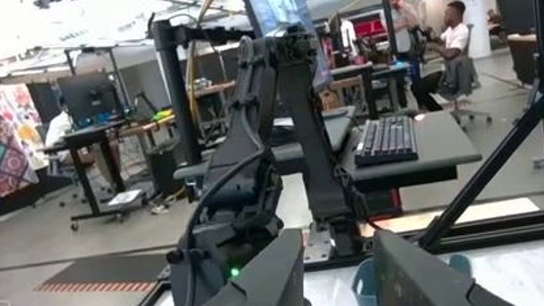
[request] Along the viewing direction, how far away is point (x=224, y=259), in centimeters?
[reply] 36.0 cm, roughly.
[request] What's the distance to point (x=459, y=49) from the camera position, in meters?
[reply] Looks like 4.114 m.
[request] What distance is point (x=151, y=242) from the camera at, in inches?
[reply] I'd estimate 140.9 in.
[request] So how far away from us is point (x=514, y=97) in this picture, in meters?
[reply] Maybe 4.454 m.
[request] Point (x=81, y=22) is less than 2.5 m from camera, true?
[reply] no
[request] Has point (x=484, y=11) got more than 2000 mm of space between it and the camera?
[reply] yes
